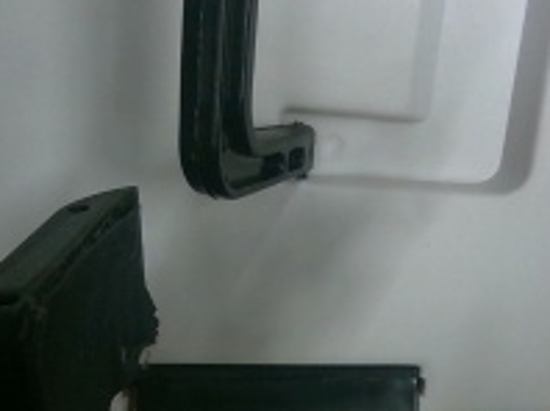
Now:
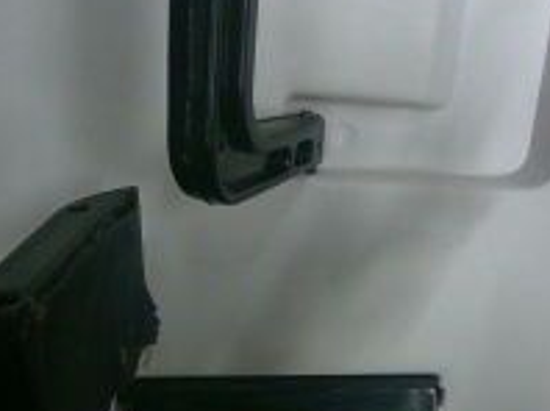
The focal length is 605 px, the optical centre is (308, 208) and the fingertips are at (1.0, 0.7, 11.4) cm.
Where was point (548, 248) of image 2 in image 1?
[521, 250]
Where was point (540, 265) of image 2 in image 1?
[515, 267]
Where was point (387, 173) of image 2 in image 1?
[373, 179]
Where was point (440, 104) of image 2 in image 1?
[419, 117]
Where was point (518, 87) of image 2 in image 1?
[490, 103]
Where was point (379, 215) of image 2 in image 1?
[366, 217]
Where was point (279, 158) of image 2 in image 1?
[274, 162]
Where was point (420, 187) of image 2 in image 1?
[404, 192]
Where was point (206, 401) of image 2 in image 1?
[207, 387]
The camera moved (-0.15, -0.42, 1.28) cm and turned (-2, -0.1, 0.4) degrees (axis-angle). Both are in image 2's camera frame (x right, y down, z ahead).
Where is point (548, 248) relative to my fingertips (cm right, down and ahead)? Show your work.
In image 1: (521, 250)
Lens distortion: small
Corrected for the turn = (521, 250) rotated by (2, 0.1, -0.4) degrees = (522, 227)
Shift in x = 522 - 548 = -26 px
Pixels from centre = 522 - 308 = 214 px
Depth = (focal length · move right - pixels from centre · move ahead) / shift = (605 · (-0.15) - 214 · 1.28) / (-26) = (-90.75 - 273.92) / (-26) = -364.67 / (-26) = 14.0 cm
Right of the camera = (x - centre x) · depth / focal length = (548 - 308) · 14.0 / 605 = 5.6 cm
Down from the camera = (y - centre y) · depth / focal length = (248 - 208) · 14.0 / 605 = 0.9 cm
Offset = (right, down, depth) - fingertips = (5.6, 0.9, 14.0) - (1.0, 0.7, 11.4) = (4.6, 0.2, 2.6) cm
Between the fingers? no
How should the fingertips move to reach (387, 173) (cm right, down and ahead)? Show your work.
In image 1: (373, 179)
Lens distortion: small
Corrected for the turn = (373, 179) rotated by (2, 0.1, -0.4) degrees = (374, 157)
Shift in y = 157 - 173 = -16 px
Pixels from centre = 157 - 208 = -51 px
Depth = (focal length · move down - pixels from centre · move ahead) / shift = (605 · (-0.42) - (-51) · 1.28) / (-16) = (-254.1 - (-65.28)) / (-16) = -188.82 / (-16) = 11.8 cm
Right of the camera = (x - centre x) · depth / focal length = (387 - 308) · 11.8 / 605 = 1.5 cm
Down from the camera = (y - centre y) · depth / focal length = (173 - 208) · 11.8 / 605 = -0.7 cm
Offset = (right, down, depth) - fingertips = (1.5, -0.7, 11.8) - (1.0, 0.7, 11.4) = (0.5, -1.4, 0.4) cm
Between the fingers? maybe
